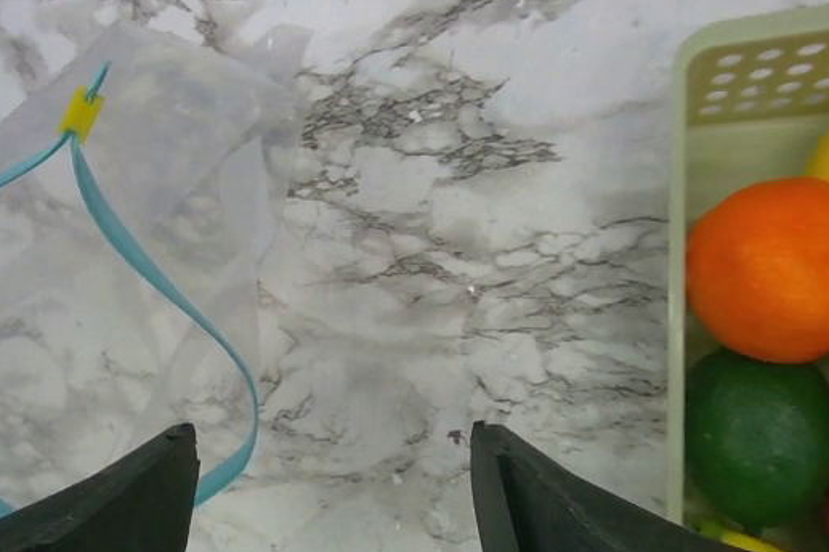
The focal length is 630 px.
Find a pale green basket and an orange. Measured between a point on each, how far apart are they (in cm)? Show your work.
Pale green basket: at (764, 82), depth ≈ 28.3 cm
Orange: at (778, 257), depth ≈ 23.5 cm
Gap in the image plane ≈ 9.1 cm
Depth gap = 28.3 − 23.5 = 4.8 cm
Distance = √(gap in the image plane² + depth gap²) = √(9.1² + 4.8²) = 10.3 cm
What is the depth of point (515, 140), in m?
0.37
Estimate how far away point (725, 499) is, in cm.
28.1
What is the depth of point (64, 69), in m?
0.48
